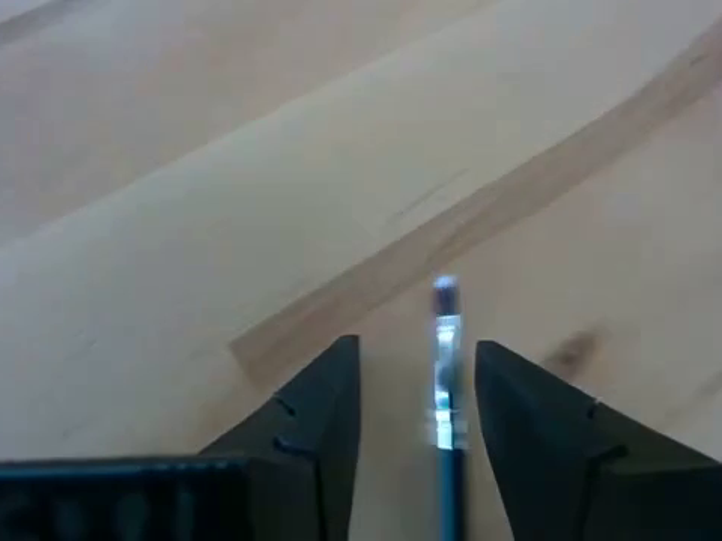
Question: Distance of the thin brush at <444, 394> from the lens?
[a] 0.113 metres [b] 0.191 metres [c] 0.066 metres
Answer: a

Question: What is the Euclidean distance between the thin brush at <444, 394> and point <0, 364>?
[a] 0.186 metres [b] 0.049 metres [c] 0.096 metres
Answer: c

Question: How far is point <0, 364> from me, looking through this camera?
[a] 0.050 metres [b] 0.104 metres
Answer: b

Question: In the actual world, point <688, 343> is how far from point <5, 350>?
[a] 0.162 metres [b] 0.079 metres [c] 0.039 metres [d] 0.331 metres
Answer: a

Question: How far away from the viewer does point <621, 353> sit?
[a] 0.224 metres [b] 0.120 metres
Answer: b

